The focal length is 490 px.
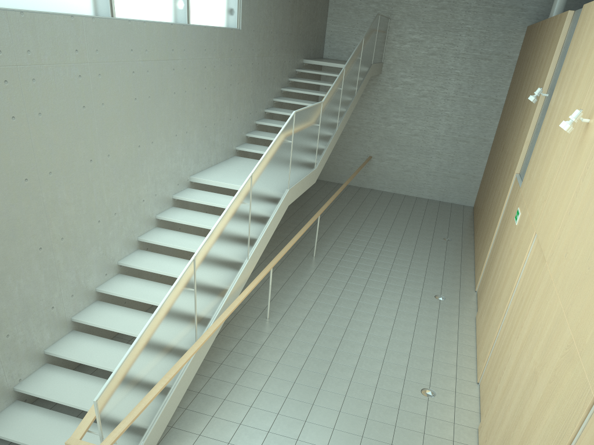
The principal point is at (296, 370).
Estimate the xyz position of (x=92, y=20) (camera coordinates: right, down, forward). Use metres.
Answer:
(-1.99, -3.40, 4.79)

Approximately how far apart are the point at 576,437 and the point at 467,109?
39.7ft

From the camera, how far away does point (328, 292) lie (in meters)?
8.23

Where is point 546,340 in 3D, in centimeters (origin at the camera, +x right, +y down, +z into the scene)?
(197, -23, 389)

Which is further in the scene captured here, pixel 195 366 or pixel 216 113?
pixel 216 113

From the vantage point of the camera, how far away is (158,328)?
14.2 ft

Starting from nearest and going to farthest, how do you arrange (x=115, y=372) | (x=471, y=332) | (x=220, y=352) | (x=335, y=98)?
(x=115, y=372) < (x=220, y=352) < (x=471, y=332) < (x=335, y=98)

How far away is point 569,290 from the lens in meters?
3.65

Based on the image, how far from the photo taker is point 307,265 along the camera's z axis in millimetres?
9099

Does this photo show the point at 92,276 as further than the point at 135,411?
Yes

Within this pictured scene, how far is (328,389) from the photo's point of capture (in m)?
6.00

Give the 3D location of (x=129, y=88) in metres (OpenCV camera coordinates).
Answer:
(-1.89, -3.19, 5.58)

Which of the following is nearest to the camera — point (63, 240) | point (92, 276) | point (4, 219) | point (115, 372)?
point (115, 372)

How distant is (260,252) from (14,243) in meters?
2.95

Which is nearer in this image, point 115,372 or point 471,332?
point 115,372

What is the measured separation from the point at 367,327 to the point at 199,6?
16.1 ft

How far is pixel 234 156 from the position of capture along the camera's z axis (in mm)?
8788

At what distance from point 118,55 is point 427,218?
869 cm

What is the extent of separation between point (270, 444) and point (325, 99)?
590cm

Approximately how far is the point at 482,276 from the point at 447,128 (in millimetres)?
6289

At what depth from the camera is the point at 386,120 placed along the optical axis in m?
13.1

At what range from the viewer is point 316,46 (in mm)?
11945

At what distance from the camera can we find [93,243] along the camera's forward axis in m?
5.62
